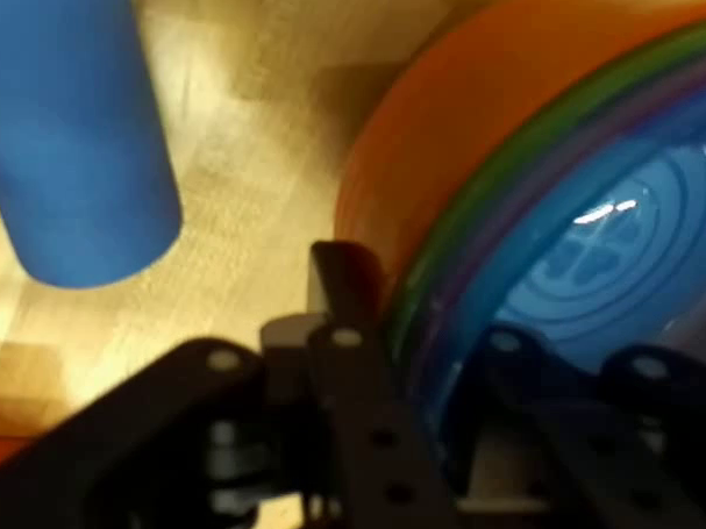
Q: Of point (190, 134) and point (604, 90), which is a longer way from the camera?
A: Of point (190, 134) and point (604, 90), the one farther from the camera is point (190, 134).
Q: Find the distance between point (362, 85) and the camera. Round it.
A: Measured from the camera, point (362, 85) is 20 centimeters away.
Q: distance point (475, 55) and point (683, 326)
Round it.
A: The vector from point (475, 55) to point (683, 326) has a length of 10 centimeters.
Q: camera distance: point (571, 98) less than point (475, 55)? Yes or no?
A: Yes
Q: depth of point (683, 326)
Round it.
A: The estimated depth of point (683, 326) from the camera is 22 centimeters.
